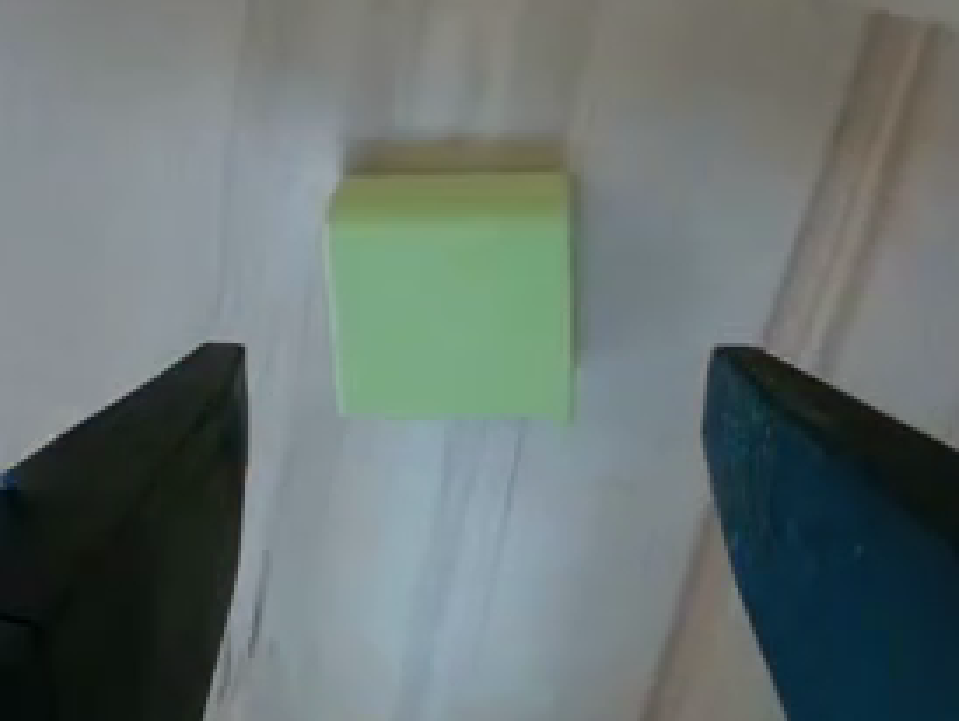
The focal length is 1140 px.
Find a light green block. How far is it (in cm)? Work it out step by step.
Location: (449, 243)
Opposite edges: (330, 295), (572, 295)
Apparent size = 572 − 330 = 242 px
True size ≈ 3.1 cm
Depth = focal length × true size / apparent size = 1140 × 3.1 / 242 = 14.6 cm
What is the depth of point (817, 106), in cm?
14.2
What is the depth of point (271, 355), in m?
0.163
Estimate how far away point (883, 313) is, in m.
0.151
